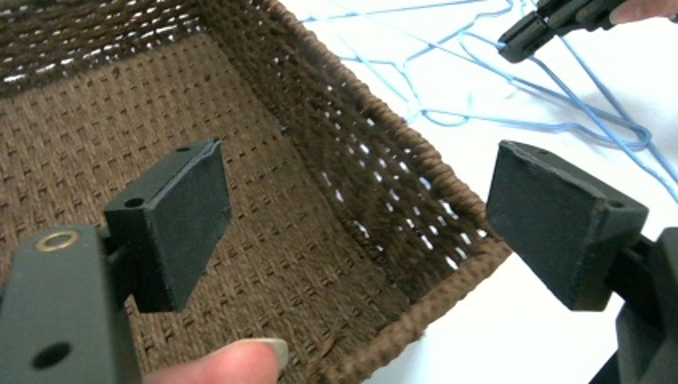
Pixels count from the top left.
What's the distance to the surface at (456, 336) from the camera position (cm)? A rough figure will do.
22
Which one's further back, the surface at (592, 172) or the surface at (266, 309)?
surface at (592, 172)
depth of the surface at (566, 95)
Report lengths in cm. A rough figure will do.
36
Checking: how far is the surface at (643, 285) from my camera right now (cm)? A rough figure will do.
6
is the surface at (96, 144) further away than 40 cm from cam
no
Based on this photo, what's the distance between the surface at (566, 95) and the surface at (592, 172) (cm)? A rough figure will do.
10
